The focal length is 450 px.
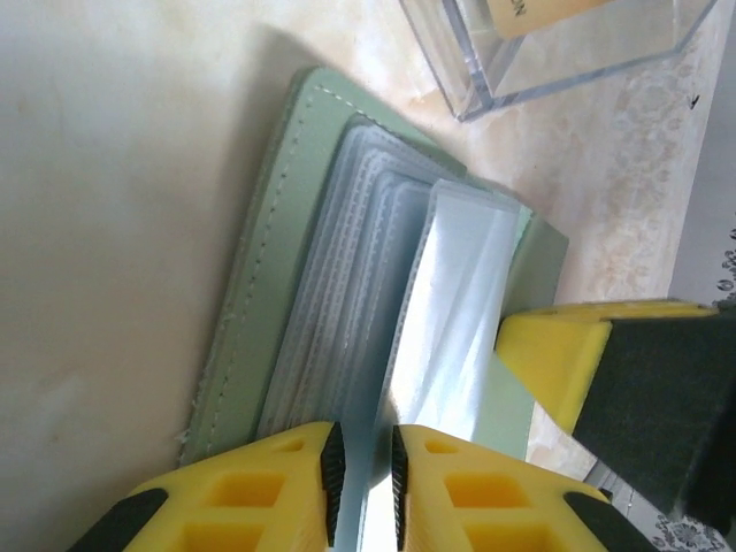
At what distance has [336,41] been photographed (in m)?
0.086

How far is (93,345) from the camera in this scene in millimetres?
65

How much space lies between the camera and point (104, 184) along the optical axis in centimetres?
6.2

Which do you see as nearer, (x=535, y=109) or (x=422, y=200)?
(x=422, y=200)

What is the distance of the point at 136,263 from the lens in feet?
0.220

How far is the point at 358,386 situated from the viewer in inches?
3.66

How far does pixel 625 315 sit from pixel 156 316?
126 millimetres

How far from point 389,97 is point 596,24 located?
0.442 ft

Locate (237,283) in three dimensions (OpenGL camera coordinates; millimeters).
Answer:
(-21, -1, -79)

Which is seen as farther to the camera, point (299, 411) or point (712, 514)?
point (712, 514)

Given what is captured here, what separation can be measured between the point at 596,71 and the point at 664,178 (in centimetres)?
20.3

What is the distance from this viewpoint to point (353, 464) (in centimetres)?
9.7

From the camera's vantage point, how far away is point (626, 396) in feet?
0.413

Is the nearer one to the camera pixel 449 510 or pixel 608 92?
pixel 449 510

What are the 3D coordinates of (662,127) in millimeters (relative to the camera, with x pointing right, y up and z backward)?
(205, 104, -304)

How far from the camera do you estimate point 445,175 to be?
0.378 ft

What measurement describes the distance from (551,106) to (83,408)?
0.169 metres
